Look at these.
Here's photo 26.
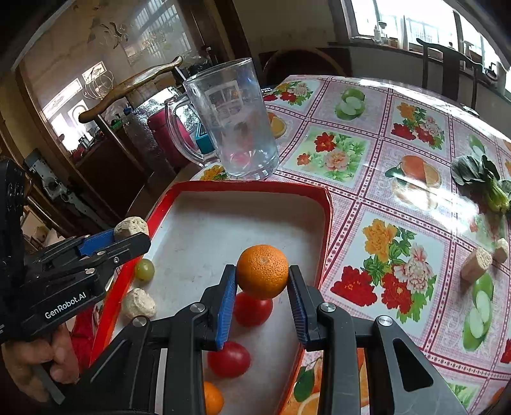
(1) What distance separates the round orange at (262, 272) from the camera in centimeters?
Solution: 10.7cm.
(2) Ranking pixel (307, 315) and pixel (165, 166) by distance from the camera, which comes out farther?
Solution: Pixel (165, 166).
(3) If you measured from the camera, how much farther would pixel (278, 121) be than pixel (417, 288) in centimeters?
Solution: 17.6cm.
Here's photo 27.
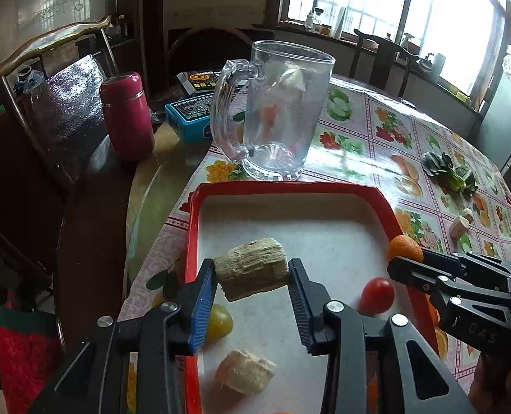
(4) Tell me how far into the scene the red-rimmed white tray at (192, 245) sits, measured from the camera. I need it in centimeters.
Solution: 17.3cm.
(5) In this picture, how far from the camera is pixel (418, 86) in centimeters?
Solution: 105.5cm.
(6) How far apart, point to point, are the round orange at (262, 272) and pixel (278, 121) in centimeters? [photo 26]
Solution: 27.6cm.
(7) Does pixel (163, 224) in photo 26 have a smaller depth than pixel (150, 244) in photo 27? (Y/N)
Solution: N.
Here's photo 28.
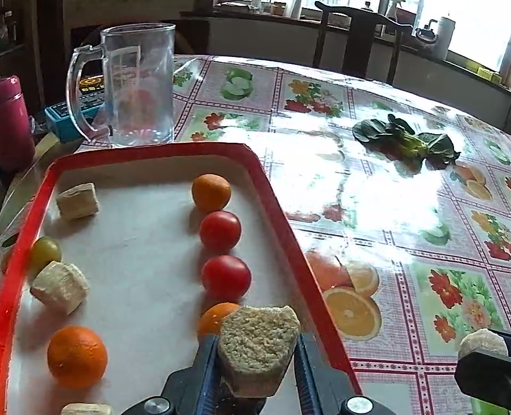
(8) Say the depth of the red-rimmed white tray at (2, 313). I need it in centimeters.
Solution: 15.5cm.
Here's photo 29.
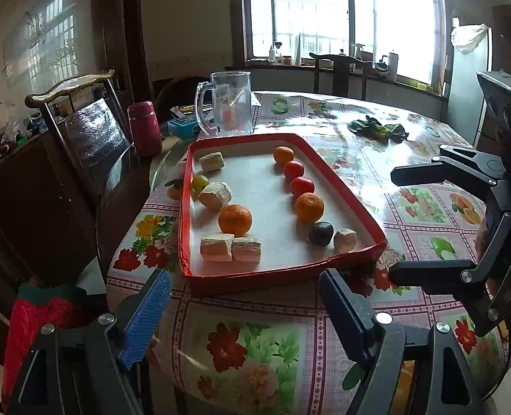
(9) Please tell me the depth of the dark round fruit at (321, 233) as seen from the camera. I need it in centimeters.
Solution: 23.0cm.
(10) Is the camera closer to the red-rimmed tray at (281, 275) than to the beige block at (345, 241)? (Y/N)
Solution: Y.
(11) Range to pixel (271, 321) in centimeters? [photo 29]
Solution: 17.8cm.
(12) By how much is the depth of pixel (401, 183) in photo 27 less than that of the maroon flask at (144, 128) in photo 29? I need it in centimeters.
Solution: 17.6cm.
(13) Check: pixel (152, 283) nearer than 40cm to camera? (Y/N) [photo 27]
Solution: Y.
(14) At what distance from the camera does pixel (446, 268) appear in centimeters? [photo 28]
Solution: 27.6cm.
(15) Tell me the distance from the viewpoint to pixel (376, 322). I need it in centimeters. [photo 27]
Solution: 6.9cm.
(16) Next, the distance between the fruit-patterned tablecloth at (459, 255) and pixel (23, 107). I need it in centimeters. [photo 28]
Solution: 58.6cm.
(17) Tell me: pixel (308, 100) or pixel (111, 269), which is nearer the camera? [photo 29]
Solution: Pixel (111, 269).
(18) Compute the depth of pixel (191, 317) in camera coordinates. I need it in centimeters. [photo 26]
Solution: 6.8cm.
